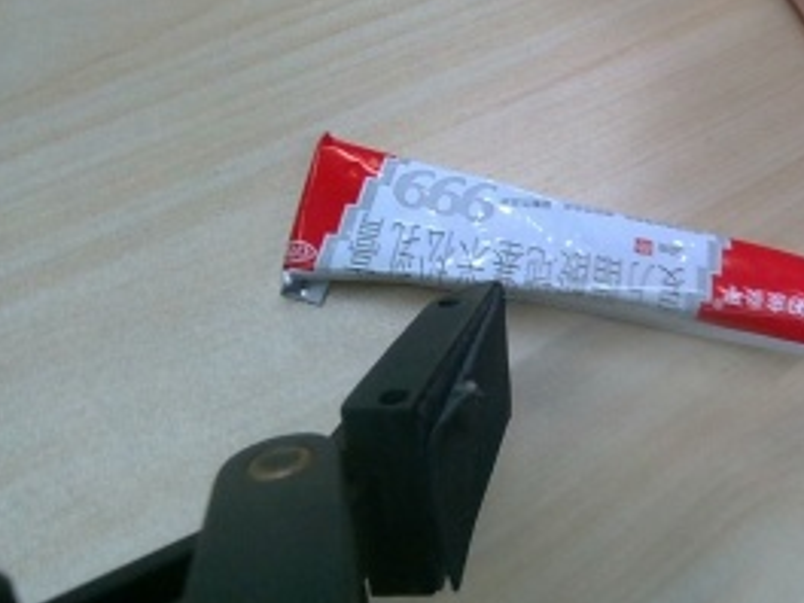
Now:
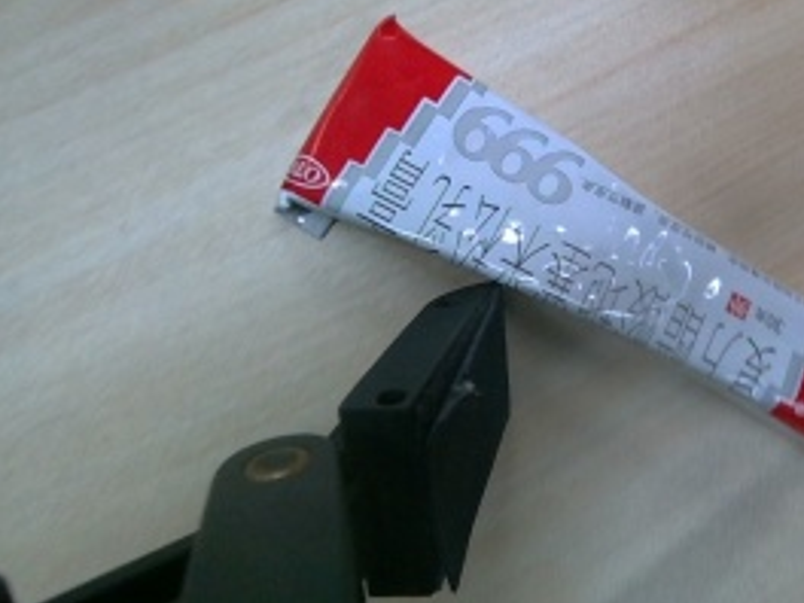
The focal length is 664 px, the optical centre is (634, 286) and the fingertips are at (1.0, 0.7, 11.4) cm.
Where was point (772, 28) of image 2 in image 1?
[677, 52]
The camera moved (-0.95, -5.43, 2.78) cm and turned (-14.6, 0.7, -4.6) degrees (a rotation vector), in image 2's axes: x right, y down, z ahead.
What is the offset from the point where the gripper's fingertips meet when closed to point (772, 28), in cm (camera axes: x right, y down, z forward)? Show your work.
Same point in image 1: (677, 52)
Lens distortion: small
Without the rotation = (677, 52) rotated by (14.6, -0.7, 4.6) degrees = (703, -157)
Disparity in y = -157 - 28 = -185 px
Pixels from centre = -157 - 286 = -443 px
Depth = (focal length * move down - pixels from centre * move ahead) / disparity = (664 * (-5.43) - (-443) * 2.78) / (-185) = (-3605.52 - (-1231.54)) / (-185) = -2373.98 / (-185) = 12.8 cm
Right of the camera = (x - centre x) * depth / focal length = (772 - 634) * 12.8 / 664 = 2.7 cm
Down from the camera = (y - centre y) * depth / focal length = (28 - 286) * 12.8 / 664 = -5.0 cm
Offset = (right, down, depth) - fingertips = (2.7, -5.0, 12.8) - (1.0, 0.7, 11.4) = (1.7, -5.7, 1.4) cm
Would closing now pinch that exact spot? no
